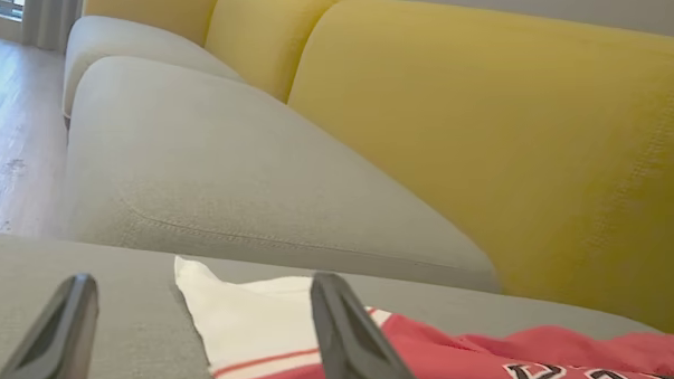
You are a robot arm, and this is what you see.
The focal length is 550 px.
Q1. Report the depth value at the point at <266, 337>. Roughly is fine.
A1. 0.30 metres

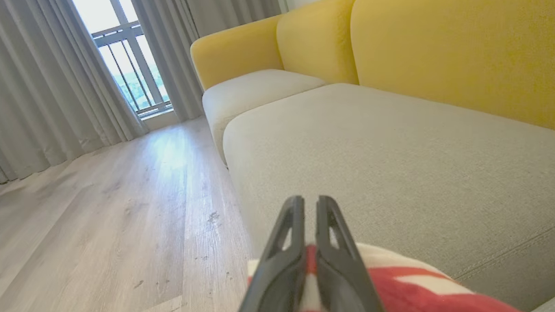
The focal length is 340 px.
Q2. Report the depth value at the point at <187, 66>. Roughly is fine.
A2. 3.21 metres

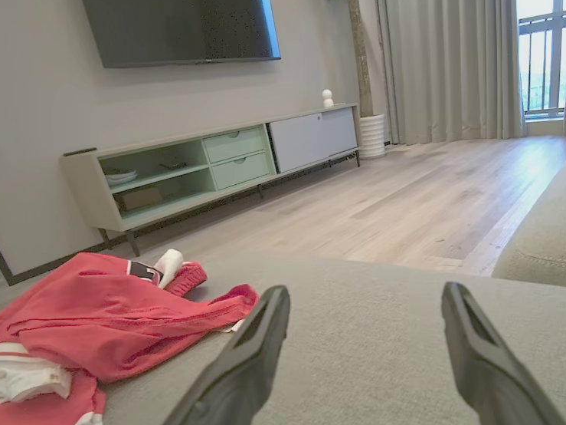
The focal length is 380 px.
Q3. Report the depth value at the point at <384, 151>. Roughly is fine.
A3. 3.42 metres

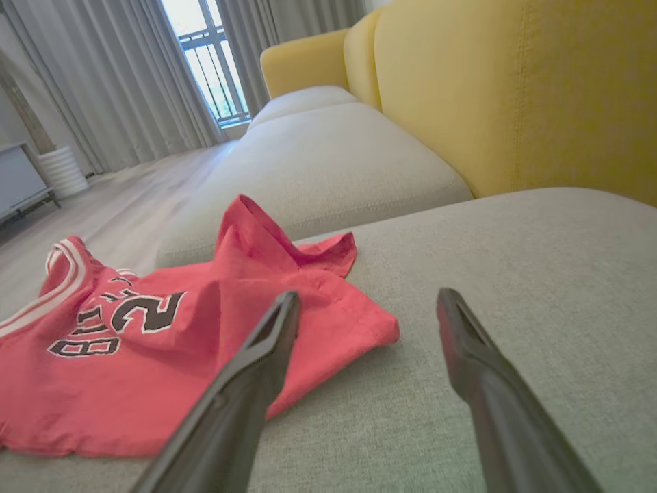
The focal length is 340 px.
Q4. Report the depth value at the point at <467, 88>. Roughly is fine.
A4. 0.55 metres

